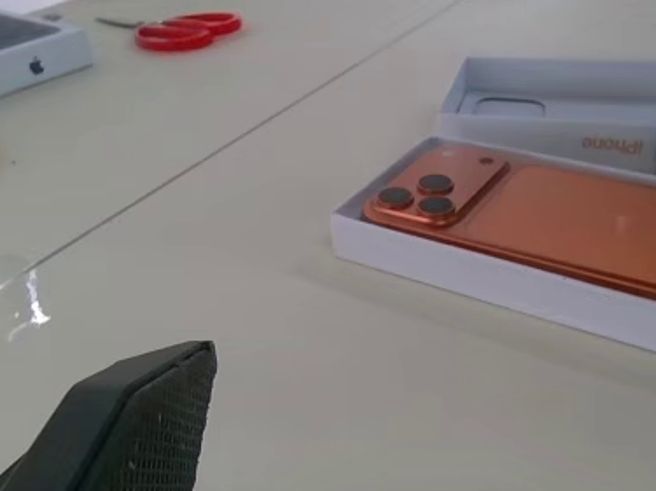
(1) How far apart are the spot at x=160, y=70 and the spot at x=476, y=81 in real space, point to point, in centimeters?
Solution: 24.9 centimeters.
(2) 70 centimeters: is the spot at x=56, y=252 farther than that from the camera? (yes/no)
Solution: No.
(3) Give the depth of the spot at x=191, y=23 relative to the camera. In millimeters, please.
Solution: 614 millimeters.
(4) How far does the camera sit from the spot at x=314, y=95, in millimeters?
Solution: 469 millimeters.
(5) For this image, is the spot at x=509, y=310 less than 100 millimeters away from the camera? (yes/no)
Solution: No.
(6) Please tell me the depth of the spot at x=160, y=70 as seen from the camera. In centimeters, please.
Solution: 54.3 centimeters.
